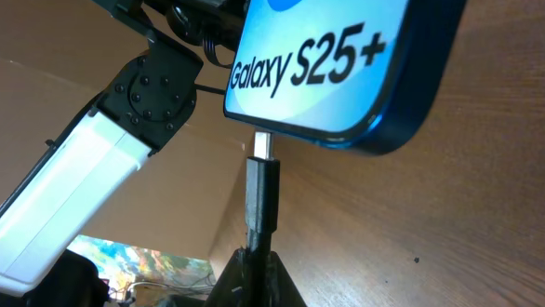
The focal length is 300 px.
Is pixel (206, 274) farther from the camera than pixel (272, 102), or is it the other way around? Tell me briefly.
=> Pixel (206, 274).
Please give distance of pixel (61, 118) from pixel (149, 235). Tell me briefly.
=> Close to 16 inches.
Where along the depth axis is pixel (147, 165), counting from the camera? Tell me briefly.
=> Roughly 34 inches from the viewpoint.
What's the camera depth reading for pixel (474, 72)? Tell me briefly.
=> Close to 14 inches.
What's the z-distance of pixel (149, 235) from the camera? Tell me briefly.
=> Roughly 36 inches.
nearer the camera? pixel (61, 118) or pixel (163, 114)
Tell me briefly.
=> Should be pixel (163, 114).
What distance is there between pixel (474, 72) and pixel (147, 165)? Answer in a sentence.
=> It comes to 31 inches.
